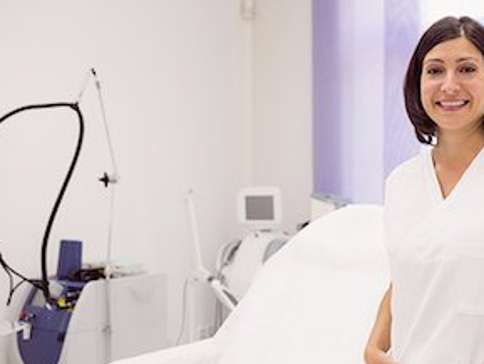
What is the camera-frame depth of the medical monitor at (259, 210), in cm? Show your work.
Opposite edges: (237, 208), (282, 208)
Actual span across the view: about 22.4 cm
Span in pixels = 282 - 237 = 45 px
Focal length: about 670 px
Depth = focal length * actual span / span in pixels = 670 * 22.4 / 45 = 333.5 cm
